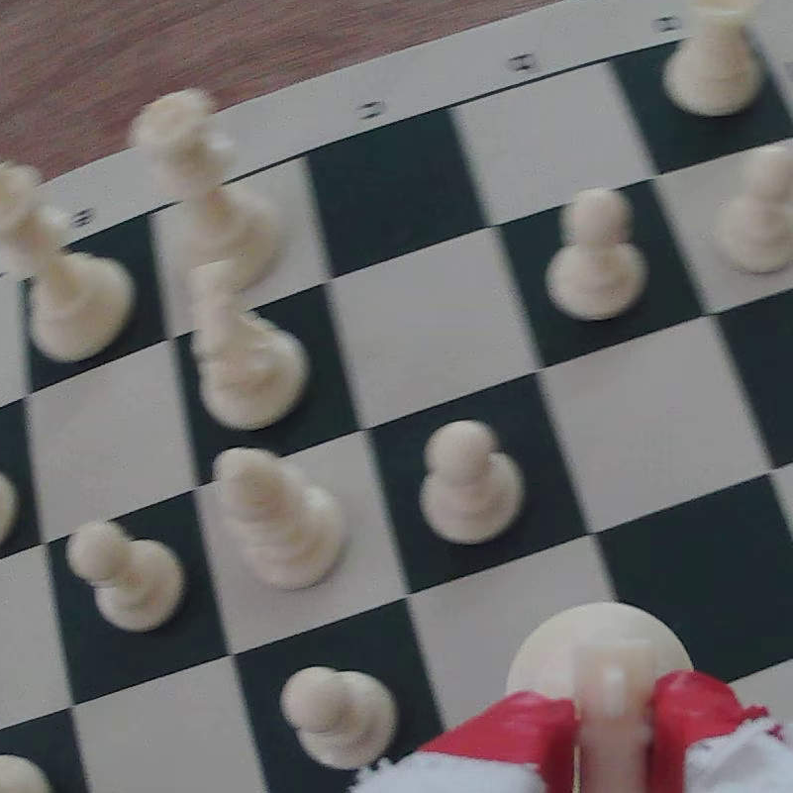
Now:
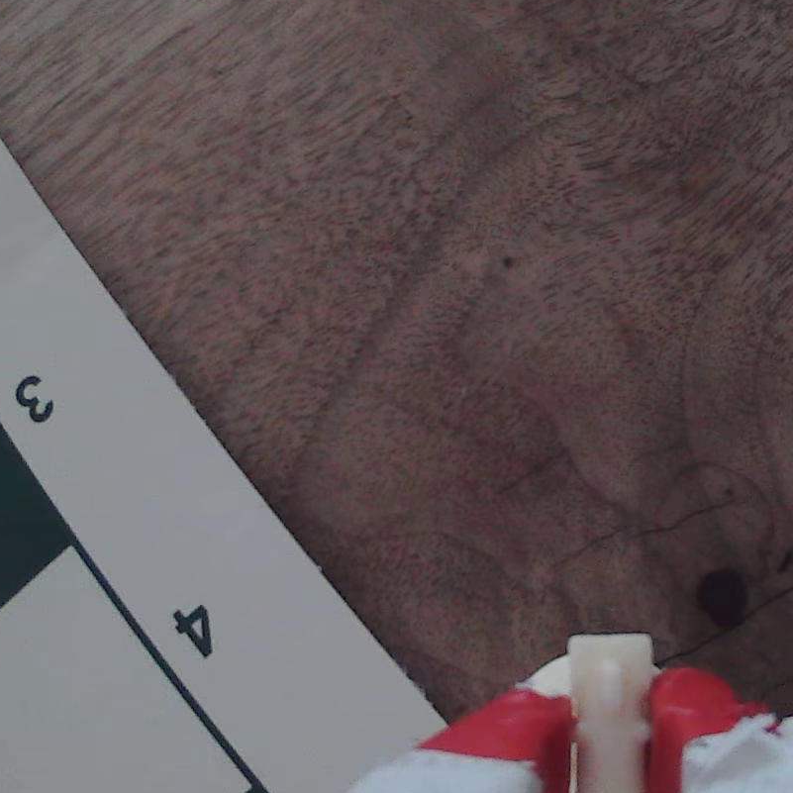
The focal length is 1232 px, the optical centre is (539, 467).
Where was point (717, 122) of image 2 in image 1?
out of view
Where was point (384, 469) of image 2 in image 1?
out of view
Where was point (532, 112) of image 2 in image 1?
out of view
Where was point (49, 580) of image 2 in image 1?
out of view
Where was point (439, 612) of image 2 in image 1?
out of view
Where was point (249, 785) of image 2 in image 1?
out of view
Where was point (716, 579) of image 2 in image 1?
out of view
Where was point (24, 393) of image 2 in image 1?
out of view
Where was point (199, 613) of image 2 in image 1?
out of view
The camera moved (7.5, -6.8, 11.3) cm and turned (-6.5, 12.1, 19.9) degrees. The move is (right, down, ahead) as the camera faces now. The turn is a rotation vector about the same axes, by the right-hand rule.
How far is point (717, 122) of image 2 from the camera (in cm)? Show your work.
Same point in image 1: out of view, so can't triangulate
Depth by eye: about 15.6 cm
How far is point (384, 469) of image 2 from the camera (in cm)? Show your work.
Same point in image 1: out of view, so can't triangulate
Depth by eye: about 14.5 cm
